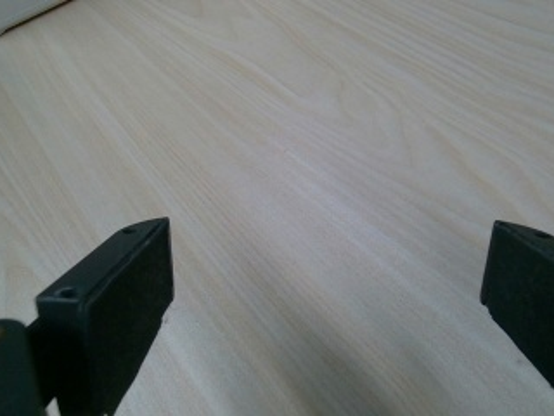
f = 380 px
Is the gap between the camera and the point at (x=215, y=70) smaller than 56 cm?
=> yes
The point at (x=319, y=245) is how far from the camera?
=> 15.6 cm
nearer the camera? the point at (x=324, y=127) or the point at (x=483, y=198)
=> the point at (x=483, y=198)
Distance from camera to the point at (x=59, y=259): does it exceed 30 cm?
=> no
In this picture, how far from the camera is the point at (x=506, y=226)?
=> 8.5 cm
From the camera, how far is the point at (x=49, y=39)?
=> 27.4 cm
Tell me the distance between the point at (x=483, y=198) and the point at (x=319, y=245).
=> 7.3 cm
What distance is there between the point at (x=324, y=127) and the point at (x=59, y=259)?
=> 13.8 cm
